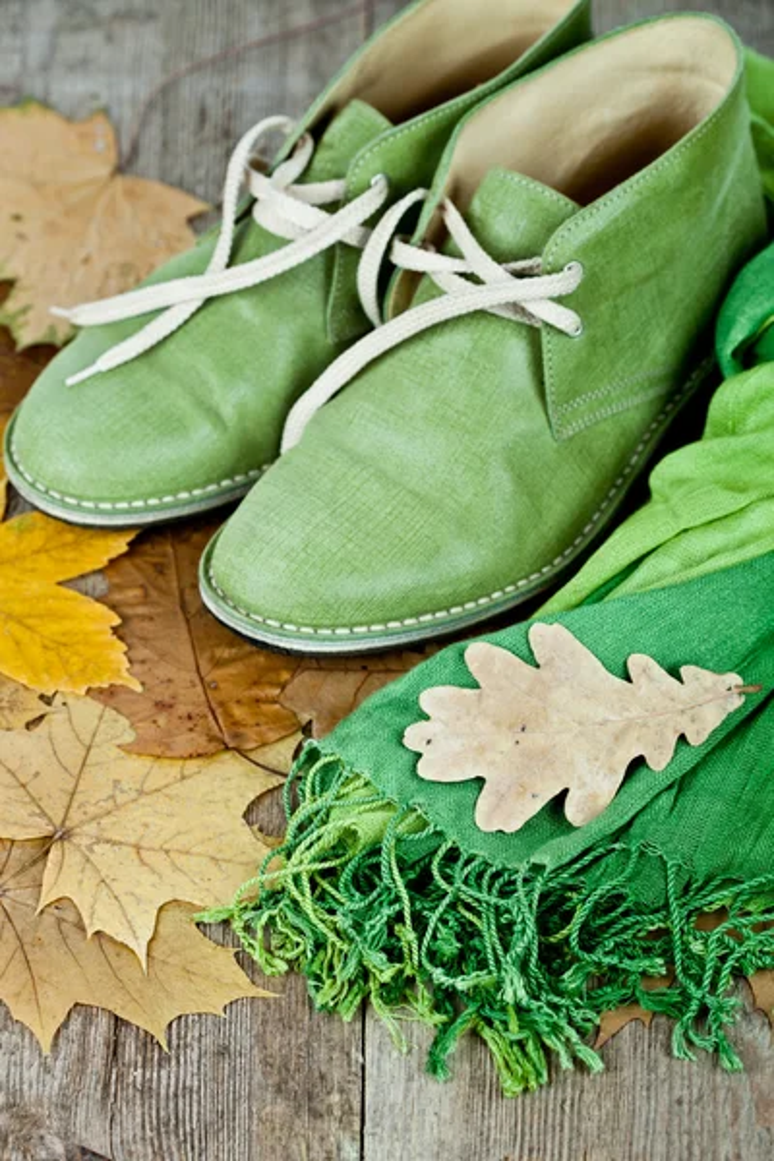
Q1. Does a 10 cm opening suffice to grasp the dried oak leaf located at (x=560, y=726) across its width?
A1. yes

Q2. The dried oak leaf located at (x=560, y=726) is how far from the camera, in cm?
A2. Maybe 63.6 cm.

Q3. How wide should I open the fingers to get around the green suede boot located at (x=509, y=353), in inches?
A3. Probably around 4.7 in.

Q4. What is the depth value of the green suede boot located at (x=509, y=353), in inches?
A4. 27.6 in, roughly.

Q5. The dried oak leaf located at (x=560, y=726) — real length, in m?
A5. My estimate is 0.109 m.

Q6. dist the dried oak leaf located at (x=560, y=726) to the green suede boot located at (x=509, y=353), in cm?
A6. Looks like 14.1 cm.

